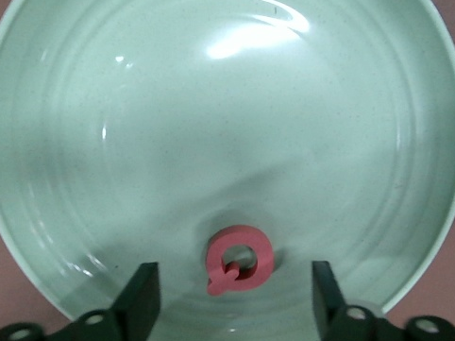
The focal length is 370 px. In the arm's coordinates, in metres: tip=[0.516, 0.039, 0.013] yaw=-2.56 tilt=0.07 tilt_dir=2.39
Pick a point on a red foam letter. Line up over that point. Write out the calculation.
Red foam letter: pixel (239, 260)
Where the gripper would land: (235, 260)
Gap right in the picture ≈ 0.002 m
Gap up in the picture ≈ 0.000 m
Picture right, in the arm's axes = (cos(yaw), sin(yaw)) = (cos(-2.56), sin(-2.56)) = (-0.836, -0.549)
Picture up, in the arm's axes = (-sin(yaw), cos(yaw)) = (0.549, -0.836)
Move = gap right * picture right + gap up * picture up = 0.002 * (-0.836, -0.549) + 0.000 * (0.549, -0.836) = (-0.002, -0.001) m
Goal = tip + move = (0.516, 0.039) + (-0.002, -0.001) = (0.514, 0.038) m
Distance to move = sqrt((-0.002)^2 + (-0.001)^2) = 0.002 m
Lined up already (within 0.02 m)? 0.002 < 0.02, so yes
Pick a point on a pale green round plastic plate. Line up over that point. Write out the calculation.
Pale green round plastic plate: pixel (96, 104)
Where the gripper would land: (235, 260)
Gap right in the picture ≈ -0.060 m
Gap up in the picture ≈ 0.076 m
Picture right, in the arm's axes = (cos(yaw), sin(yaw)) = (cos(-2.56), sin(-2.56)) = (-0.836, -0.549)
Picture up, in the arm's axes = (-sin(yaw), cos(yaw)) = (0.549, -0.836)
Move = gap right * picture right + gap up * picture up = -0.060 * (-0.836, -0.549) + 0.076 * (0.549, -0.836) = (0.092, -0.031) m
Goal = tip + move = (0.516, 0.039) + (0.092, -0.031) = (0.608, 0.008) m
Distance to move = sqrt(0.092^2 + (-0.031)^2) = 0.097 m
Lined up already (within 0.02 m)? 0.097 >= 0.02, so no
